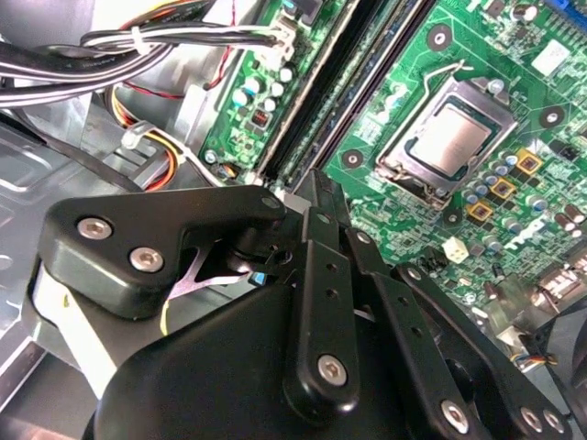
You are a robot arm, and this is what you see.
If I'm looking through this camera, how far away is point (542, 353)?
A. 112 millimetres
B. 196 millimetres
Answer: B
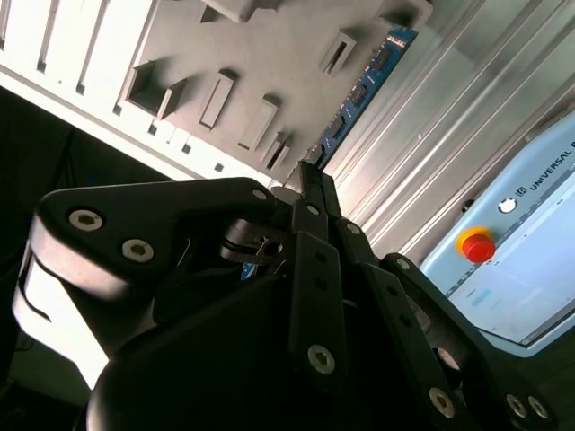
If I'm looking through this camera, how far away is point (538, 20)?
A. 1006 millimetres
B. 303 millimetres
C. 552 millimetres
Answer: B
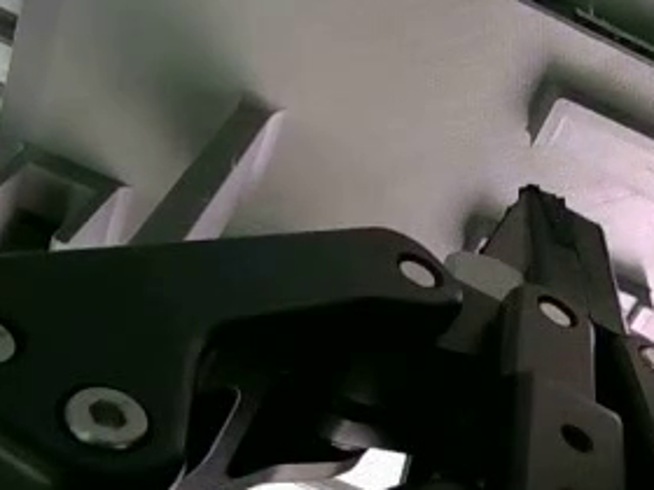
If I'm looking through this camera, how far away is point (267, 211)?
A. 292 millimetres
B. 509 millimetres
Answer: A
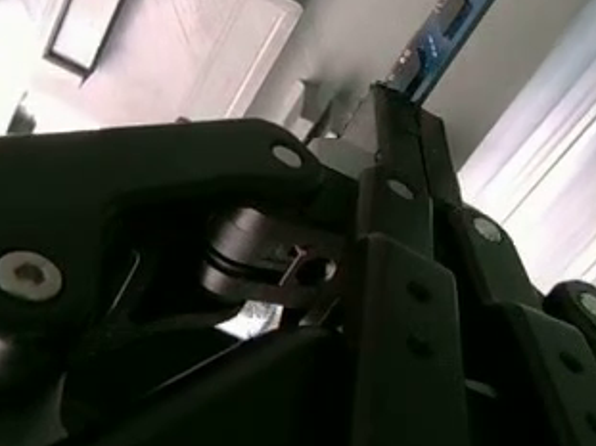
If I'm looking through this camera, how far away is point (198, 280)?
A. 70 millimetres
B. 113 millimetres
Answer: B
